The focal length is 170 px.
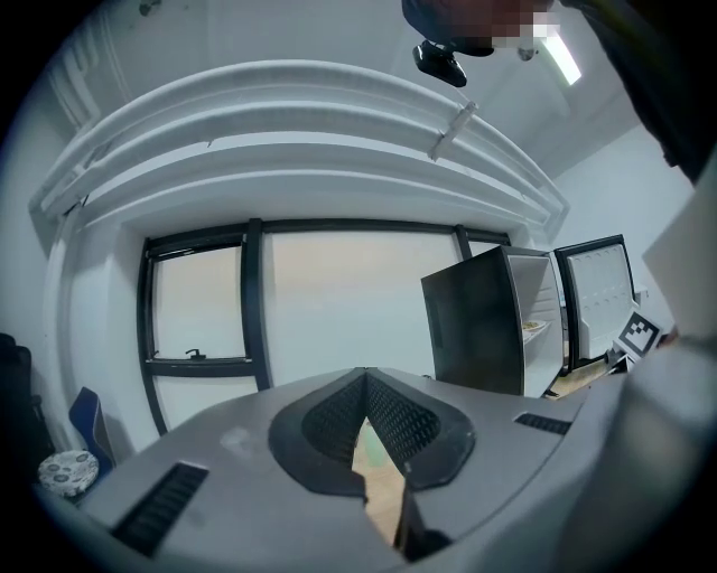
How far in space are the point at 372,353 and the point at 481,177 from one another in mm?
1630

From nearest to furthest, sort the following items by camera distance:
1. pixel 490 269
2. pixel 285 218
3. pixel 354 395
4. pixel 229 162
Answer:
pixel 354 395 < pixel 490 269 < pixel 229 162 < pixel 285 218

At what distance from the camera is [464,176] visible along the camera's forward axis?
1060mm

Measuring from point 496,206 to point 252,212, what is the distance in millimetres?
2068

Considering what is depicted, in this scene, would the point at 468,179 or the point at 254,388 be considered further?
the point at 468,179

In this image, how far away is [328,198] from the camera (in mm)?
911

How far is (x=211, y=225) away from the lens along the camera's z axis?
0.847m

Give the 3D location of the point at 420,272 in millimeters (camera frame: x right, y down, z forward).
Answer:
(446, -102, 1241)

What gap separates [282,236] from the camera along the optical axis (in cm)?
102.7

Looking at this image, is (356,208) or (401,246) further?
(401,246)

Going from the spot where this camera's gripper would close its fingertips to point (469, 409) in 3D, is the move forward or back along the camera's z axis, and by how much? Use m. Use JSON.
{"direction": "back", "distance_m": 0.055}

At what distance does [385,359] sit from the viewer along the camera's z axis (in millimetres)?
1032

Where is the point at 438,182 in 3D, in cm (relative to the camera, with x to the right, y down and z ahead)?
(57.0, -76.6, 108.2)

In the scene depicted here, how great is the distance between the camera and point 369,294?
1.095 metres

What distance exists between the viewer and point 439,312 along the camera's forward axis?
0.552 m

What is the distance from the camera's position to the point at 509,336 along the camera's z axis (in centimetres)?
31.3

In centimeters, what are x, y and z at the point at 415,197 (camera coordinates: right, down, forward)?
(34.6, -57.5, 100.1)

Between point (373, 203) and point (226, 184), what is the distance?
86.3cm

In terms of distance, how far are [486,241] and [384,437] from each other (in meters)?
2.024

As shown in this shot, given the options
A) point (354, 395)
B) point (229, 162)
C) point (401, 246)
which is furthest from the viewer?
point (401, 246)

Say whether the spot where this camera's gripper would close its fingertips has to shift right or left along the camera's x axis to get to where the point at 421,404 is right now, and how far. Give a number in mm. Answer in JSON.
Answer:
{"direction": "right", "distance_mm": 19}

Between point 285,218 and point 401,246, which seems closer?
point 285,218

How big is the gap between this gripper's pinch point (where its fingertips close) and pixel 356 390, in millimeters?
22

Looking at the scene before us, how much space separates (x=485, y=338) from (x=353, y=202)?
962mm

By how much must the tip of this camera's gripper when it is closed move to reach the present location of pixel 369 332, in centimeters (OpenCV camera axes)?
(3.9, 24.3, 93.2)

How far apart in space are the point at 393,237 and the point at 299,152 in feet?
2.757

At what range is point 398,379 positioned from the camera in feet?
0.292
